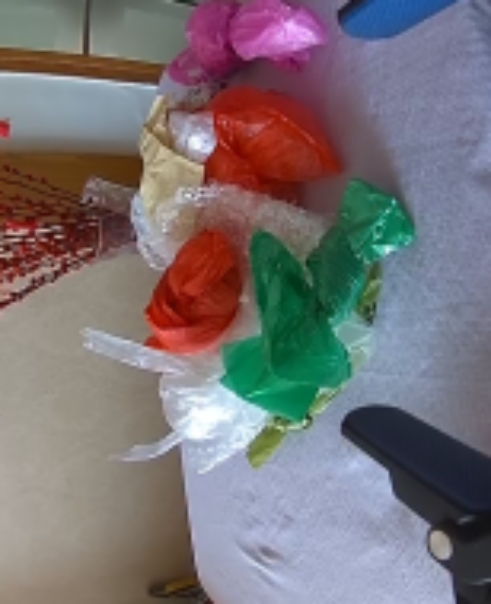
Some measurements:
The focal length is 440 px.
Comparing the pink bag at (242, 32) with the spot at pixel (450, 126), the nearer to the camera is the spot at pixel (450, 126).
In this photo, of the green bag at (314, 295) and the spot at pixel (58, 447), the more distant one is the spot at pixel (58, 447).
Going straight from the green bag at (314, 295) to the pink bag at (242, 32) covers 17.0 centimeters.
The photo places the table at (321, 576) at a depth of 31.5 centimeters.
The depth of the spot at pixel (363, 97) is 23.9 centimeters.
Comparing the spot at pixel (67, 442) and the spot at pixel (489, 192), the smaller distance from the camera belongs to the spot at pixel (489, 192).
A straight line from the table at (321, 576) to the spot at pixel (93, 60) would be 108.6 centimeters long.
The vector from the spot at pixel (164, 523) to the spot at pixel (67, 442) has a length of 34.8 centimeters.
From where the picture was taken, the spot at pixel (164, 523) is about 105.3 centimeters away.
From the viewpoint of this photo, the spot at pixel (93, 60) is 90.5 centimeters away.
